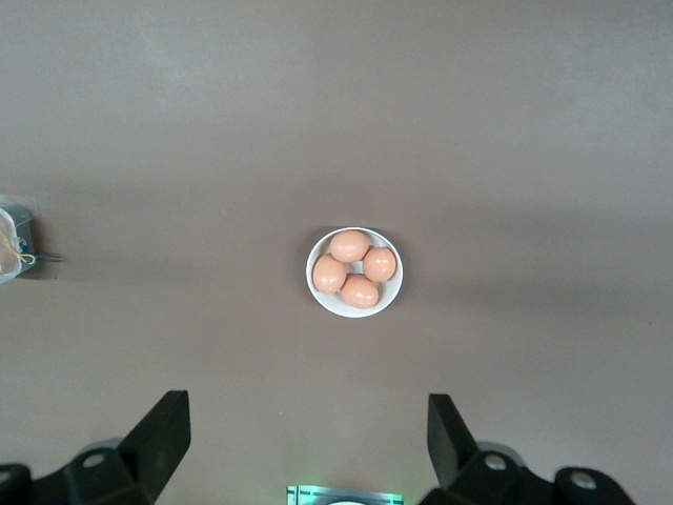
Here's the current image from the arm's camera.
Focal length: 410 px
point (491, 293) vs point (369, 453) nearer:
point (491, 293)
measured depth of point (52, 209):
0.556 m
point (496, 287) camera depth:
0.547 m
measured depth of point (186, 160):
0.522 m
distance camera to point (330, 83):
0.481 m
